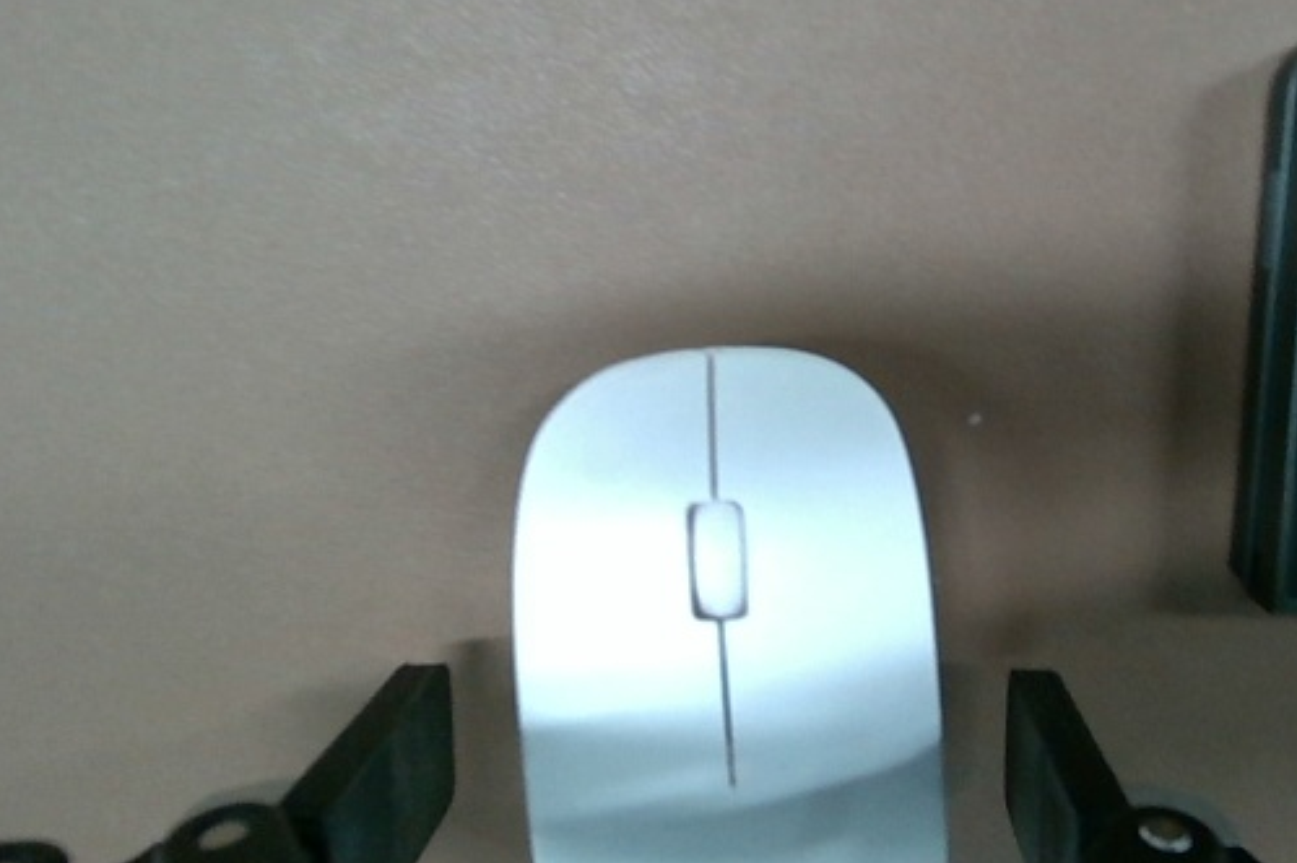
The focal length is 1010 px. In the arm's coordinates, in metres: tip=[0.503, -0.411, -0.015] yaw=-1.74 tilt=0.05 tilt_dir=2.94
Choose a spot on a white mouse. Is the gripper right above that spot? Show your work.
White mouse: pixel (729, 648)
Where the gripper would land: (729, 698)
Error right in the picture ≈ 0.002 m
Error up in the picture ≈ 0.023 m
Picture right, in the arm's axes = (cos(yaw), sin(yaw)) = (cos(-1.74), sin(-1.74)) = (-0.168, -0.986)
Picture up, in the arm's axes = (-sin(yaw), cos(yaw)) = (0.986, -0.168)
Move = error right × picture right + error up × picture up = 0.002 × (-0.168, -0.986) + 0.023 × (0.986, -0.168) = (0.022, -0.006) m
New position = tip + move = (0.503, -0.411) + (0.022, -0.006) = (0.525, -0.417) m
Length of the move = √(0.022² + (-0.006)²) = 0.023 m
Lined up (within 0.02 m)? 0.023 ≥ 0.02, so no
